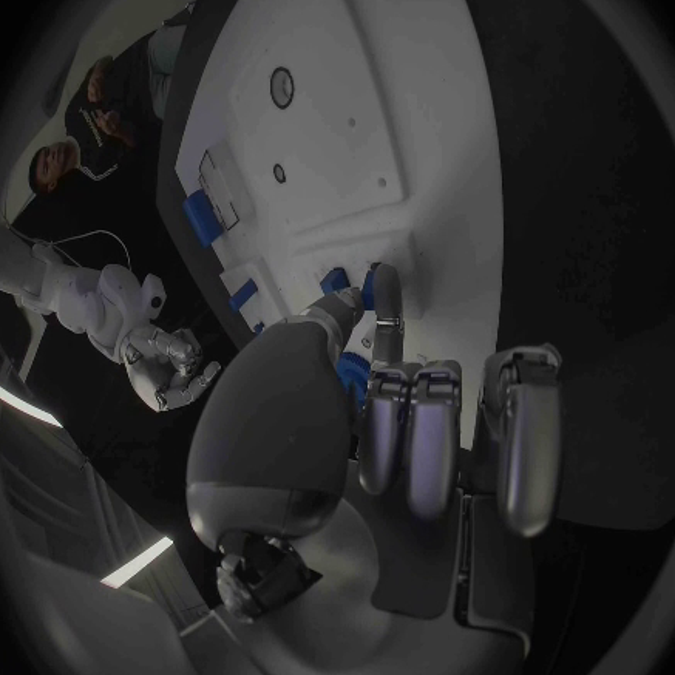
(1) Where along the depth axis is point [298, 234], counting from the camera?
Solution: 7.7in
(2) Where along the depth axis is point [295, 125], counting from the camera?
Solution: 4.9in
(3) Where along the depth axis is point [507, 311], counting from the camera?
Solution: 5.0in
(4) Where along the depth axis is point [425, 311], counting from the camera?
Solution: 6.7in
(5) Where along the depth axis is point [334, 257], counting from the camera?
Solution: 7.3in
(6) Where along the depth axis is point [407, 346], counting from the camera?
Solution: 8.3in
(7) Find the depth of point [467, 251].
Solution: 4.7in
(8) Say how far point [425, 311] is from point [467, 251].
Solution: 2.3in
